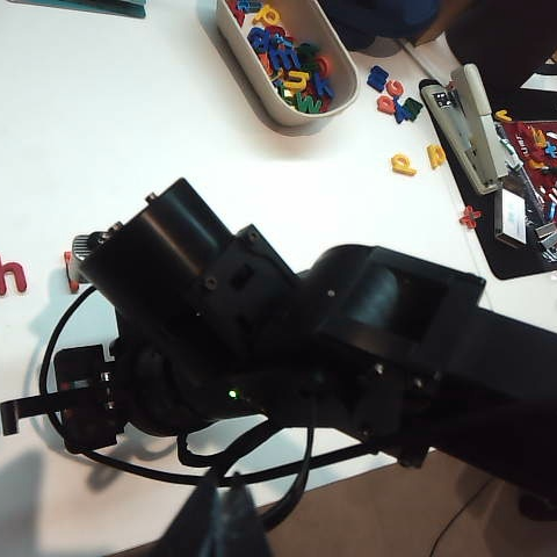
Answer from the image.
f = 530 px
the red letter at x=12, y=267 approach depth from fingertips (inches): 11.3
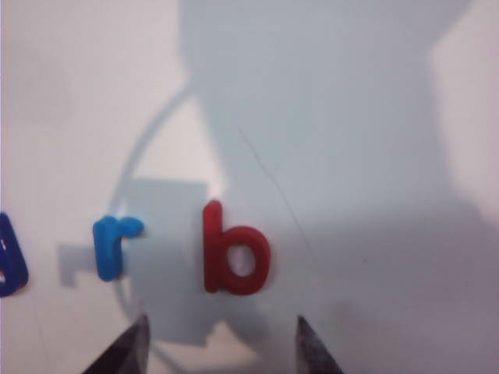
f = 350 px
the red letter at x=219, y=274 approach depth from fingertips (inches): 1.1
